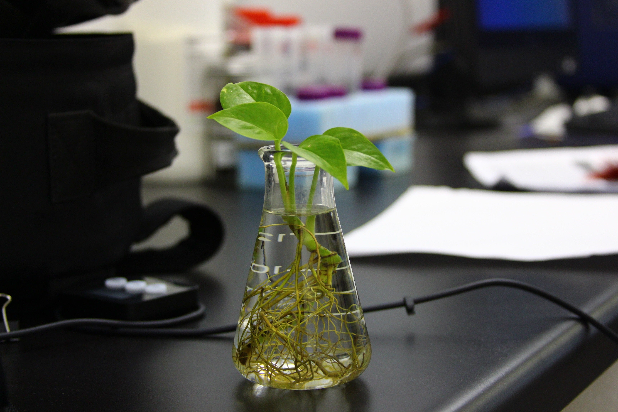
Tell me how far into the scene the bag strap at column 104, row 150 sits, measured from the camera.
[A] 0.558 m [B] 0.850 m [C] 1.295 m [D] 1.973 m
A
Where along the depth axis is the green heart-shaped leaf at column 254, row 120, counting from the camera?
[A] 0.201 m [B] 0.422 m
B
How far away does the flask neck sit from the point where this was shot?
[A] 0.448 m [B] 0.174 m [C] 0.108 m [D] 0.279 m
A
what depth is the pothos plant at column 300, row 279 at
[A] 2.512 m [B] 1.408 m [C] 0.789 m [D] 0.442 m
D
